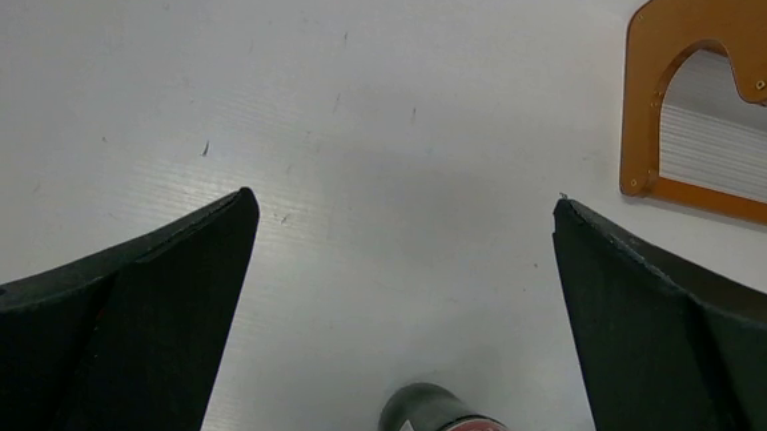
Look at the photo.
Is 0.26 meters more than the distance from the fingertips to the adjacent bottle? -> yes
